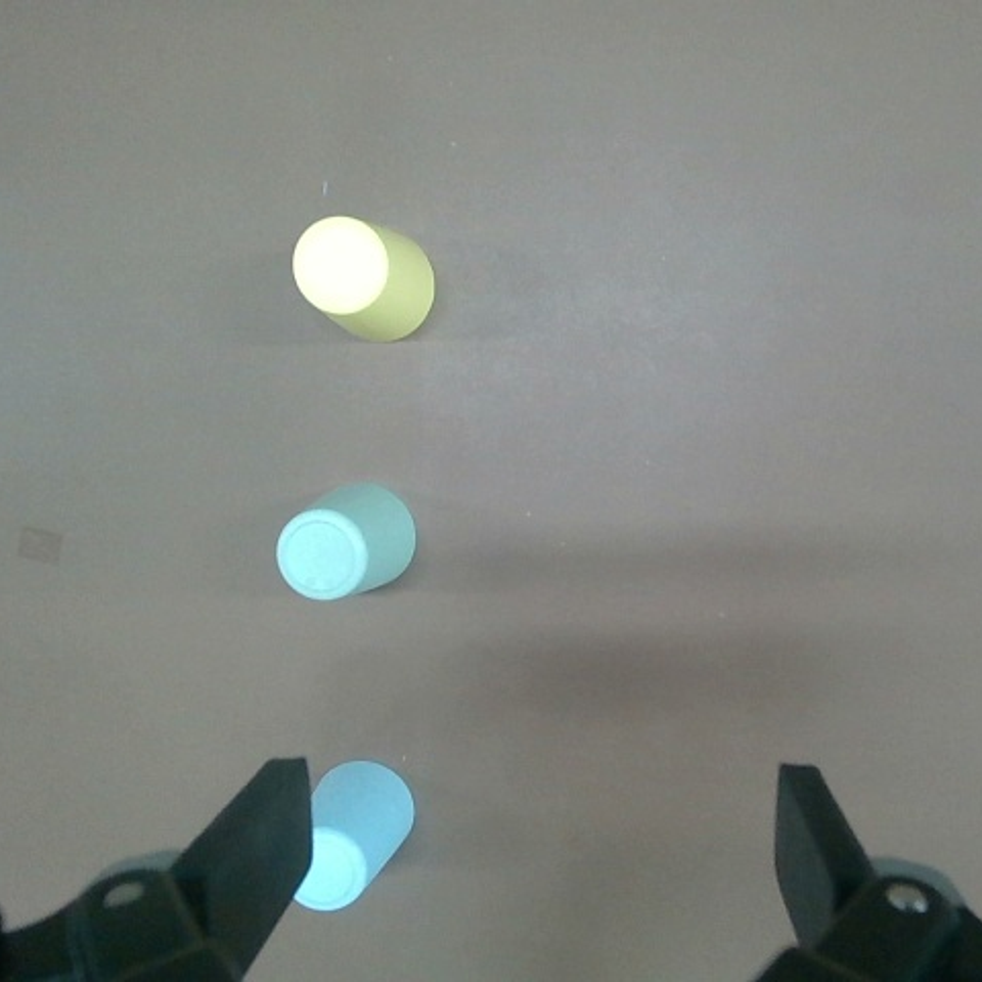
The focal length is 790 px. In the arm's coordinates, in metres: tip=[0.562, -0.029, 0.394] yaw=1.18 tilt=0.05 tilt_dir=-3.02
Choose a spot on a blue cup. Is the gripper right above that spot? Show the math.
Blue cup: pixel (350, 543)
Where the gripper would land: (597, 536)
Error right in the image ≈ -0.146 m
Error up in the image ≈ 0.008 m
Image right, in the arm's axes = (cos(yaw), sin(yaw)) = (cos(1.18), sin(1.18)) = (0.381, 0.925)
Image up, in the arm's axes = (-sin(yaw), cos(yaw)) = (-0.925, 0.381)
Move = error right × image right + error up × image up = -0.146 × (0.381, 0.925) + 0.008 × (-0.925, 0.381) = (-0.063, -0.132) m
Goal = tip + move = (0.562, -0.029) + (-0.063, -0.132) = (0.499, -0.161) m
Length of the move = √((-0.063)² + (-0.132)²) = 0.146 m
Lined up (within 0.02 m)? 0.146 ≥ 0.02, so no
